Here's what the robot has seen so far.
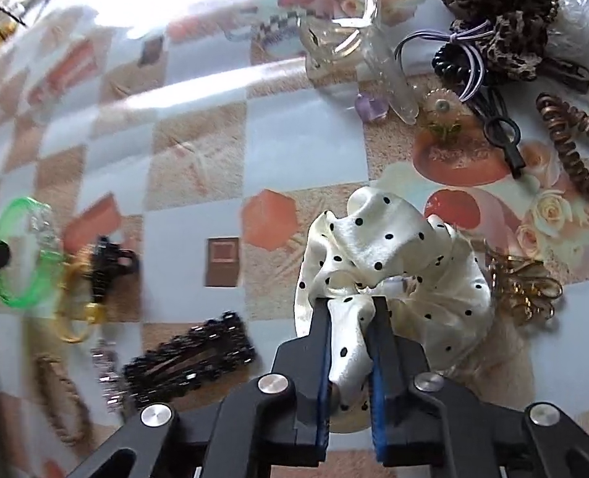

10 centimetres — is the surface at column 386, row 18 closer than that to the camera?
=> no
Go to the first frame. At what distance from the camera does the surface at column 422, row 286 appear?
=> Roughly 12.3 centimetres.
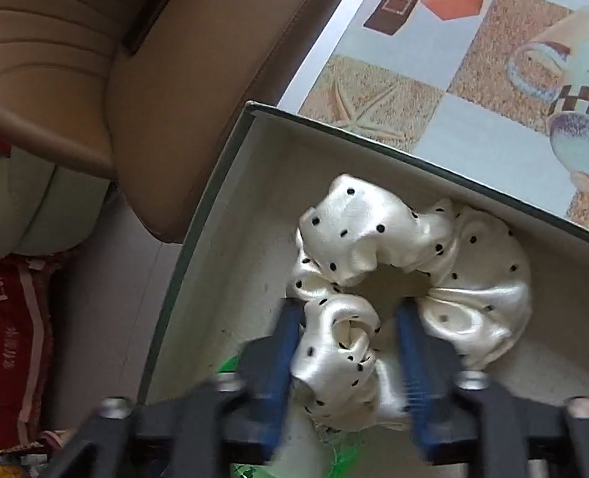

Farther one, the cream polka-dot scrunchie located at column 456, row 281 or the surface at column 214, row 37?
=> That would be the surface at column 214, row 37.
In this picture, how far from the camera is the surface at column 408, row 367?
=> Around 8.8 centimetres.
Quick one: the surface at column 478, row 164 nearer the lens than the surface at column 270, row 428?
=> no
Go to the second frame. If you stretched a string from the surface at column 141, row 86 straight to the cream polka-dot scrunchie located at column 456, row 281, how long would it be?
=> That's roughly 54.7 centimetres.
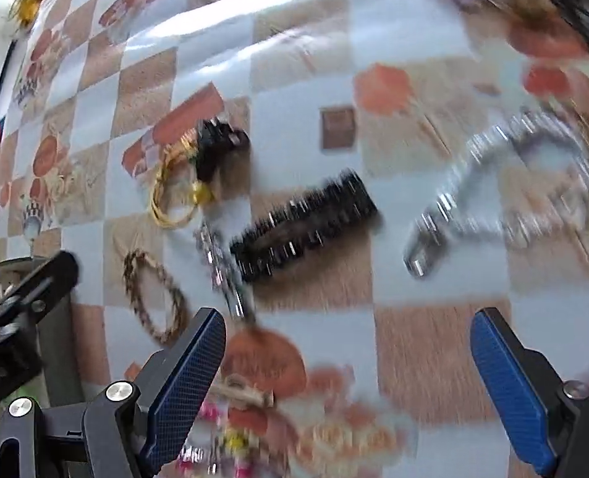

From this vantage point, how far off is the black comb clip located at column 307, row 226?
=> Looks like 19.2 centimetres.
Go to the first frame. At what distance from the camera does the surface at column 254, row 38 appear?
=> The depth is 22.5 centimetres.
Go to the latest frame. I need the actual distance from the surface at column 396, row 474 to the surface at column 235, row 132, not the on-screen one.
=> Straight line: 21.0 centimetres.
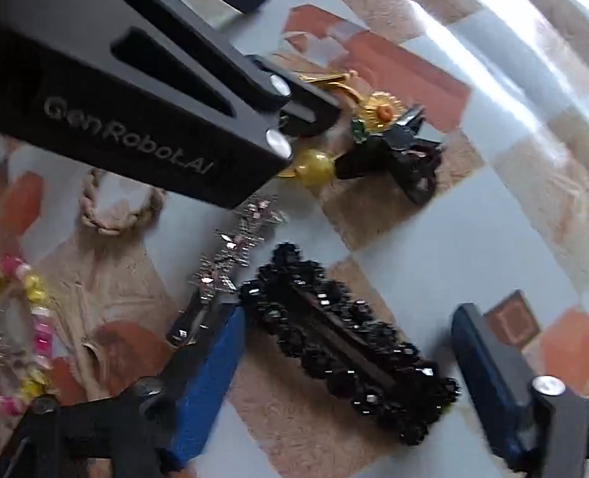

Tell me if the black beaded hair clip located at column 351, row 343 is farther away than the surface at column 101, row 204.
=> no
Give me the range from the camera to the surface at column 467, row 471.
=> 10.7 centimetres or so.
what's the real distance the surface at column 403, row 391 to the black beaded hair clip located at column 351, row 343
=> It comes to 2.3 centimetres.
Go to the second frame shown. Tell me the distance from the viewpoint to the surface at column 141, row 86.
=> Roughly 51.1 centimetres from the viewpoint.
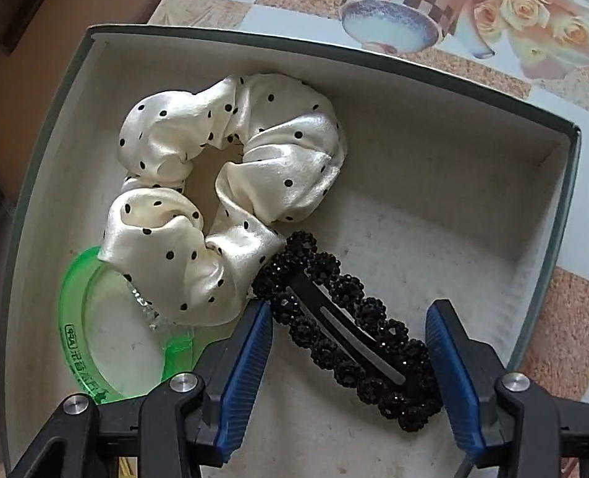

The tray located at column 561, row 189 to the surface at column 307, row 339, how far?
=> That's roughly 9.0 centimetres.
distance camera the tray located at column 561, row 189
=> 8.5 centimetres, roughly.
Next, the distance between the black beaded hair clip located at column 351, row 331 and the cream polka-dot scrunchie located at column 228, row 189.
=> It's about 6.0 centimetres.
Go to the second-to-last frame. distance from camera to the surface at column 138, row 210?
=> The surface at column 138, row 210 sits about 13.8 centimetres away.
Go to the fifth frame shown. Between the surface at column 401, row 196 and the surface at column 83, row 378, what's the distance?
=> They're about 16.6 centimetres apart.
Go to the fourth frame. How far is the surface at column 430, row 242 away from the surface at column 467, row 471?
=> Roughly 8.7 centimetres in a straight line.
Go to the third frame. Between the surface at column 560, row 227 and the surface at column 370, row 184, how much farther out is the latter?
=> by 3.9 centimetres
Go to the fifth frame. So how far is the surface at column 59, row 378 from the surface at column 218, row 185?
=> Approximately 15.9 centimetres.
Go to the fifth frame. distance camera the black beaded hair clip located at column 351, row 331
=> Close to 11.7 centimetres.
